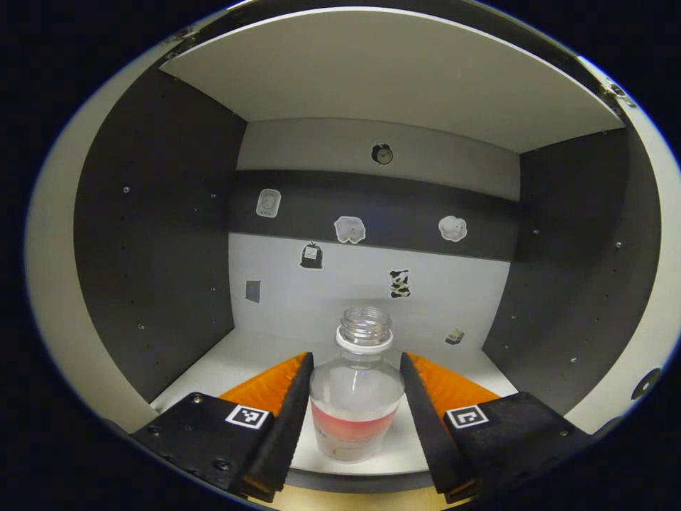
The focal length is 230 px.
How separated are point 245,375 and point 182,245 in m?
0.217

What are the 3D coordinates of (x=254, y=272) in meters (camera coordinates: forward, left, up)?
(0.361, 0.145, -0.031)

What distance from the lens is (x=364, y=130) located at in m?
0.302

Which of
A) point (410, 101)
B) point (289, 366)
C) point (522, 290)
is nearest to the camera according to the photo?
point (289, 366)

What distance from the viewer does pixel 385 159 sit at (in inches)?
11.98

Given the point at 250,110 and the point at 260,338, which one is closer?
the point at 250,110

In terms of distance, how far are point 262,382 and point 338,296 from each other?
0.814 feet

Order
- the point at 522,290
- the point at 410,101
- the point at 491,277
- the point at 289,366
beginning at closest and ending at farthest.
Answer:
the point at 289,366 → the point at 410,101 → the point at 522,290 → the point at 491,277

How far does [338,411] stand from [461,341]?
0.322 metres

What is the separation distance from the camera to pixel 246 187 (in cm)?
34.0

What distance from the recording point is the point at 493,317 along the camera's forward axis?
0.313m

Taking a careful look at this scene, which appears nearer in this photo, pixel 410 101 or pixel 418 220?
pixel 410 101

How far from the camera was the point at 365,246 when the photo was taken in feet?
1.073

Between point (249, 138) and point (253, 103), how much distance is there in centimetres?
8.6

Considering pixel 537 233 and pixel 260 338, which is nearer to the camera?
pixel 537 233

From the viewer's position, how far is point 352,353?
0.103m

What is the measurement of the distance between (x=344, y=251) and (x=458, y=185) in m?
0.208

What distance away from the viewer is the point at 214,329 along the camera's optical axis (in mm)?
319

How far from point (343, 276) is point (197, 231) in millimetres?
229

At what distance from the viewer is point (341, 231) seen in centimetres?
32.9

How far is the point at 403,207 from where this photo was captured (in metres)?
0.310

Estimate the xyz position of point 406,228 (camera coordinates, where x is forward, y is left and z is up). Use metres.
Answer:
(0.314, -0.095, 0.044)

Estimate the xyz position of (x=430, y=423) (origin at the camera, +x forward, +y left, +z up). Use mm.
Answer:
(67, -37, -83)
